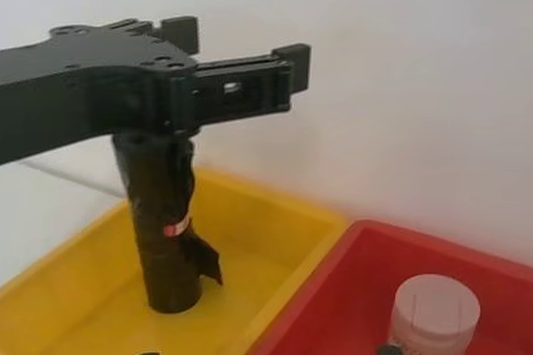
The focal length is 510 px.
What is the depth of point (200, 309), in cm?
43.0
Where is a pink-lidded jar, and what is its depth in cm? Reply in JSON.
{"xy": [435, 311], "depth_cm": 30.5}
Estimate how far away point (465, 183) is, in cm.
37.1
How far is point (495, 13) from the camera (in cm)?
29.8
